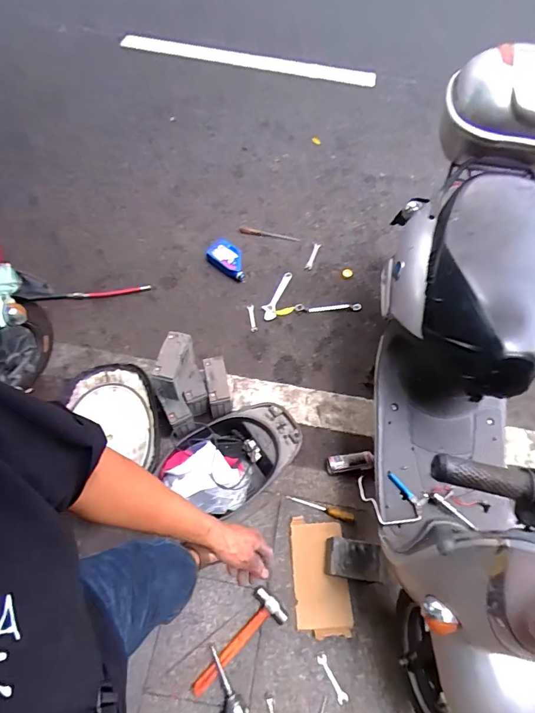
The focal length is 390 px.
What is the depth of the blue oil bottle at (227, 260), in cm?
186.9
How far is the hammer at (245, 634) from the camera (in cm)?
118.2
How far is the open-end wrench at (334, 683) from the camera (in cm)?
117.0
